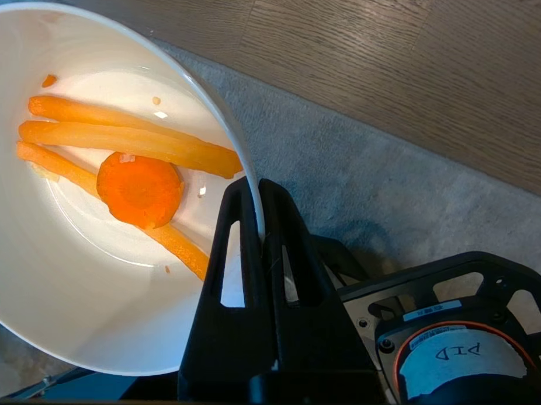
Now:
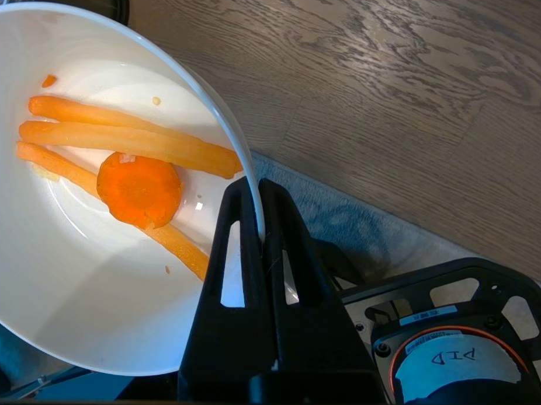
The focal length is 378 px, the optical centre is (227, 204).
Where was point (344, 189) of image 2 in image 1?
[304, 94]
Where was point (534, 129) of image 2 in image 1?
[495, 11]
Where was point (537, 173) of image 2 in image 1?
[500, 60]
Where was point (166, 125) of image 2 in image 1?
moved
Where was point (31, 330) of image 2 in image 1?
moved
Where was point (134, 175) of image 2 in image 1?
moved
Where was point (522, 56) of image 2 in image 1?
out of view
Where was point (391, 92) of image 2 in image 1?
out of view
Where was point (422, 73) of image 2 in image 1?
out of view
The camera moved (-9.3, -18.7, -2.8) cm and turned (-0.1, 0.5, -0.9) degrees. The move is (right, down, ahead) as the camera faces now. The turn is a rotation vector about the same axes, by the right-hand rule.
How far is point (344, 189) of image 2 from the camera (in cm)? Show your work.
In image 1: (304, 94)
Lens distortion: small
Without the rotation = (304, 94) rotated by (0.1, -0.5, 0.9) degrees = (302, 95)
Disparity in y = 95 - 189 = -94 px
Pixels from centre = 95 - 204 = -109 px
Depth = (focal length · move down - pixels from centre · move ahead) / disparity = (378 · (-18.7) - (-109) · (-2.8)) / (-94) = (-7068.6 - 305.2) / (-94) = -7373.8 / (-94) = 78.4 cm
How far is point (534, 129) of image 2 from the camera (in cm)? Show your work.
In image 1: (495, 11)
Lens distortion: small
Without the rotation = (495, 11) rotated by (0.1, -0.5, 0.9) degrees = (493, 16)
Disparity in y = 16 - 129 = -113 px
Pixels from centre = 16 - 204 = -188 px
Depth = (focal length · move down - pixels from centre · move ahead) / disparity = (378 · (-18.7) - (-188) · (-2.8)) / (-113) = (-7068.6 - 526.4) / (-113) = -7595 / (-113) = 67.2 cm
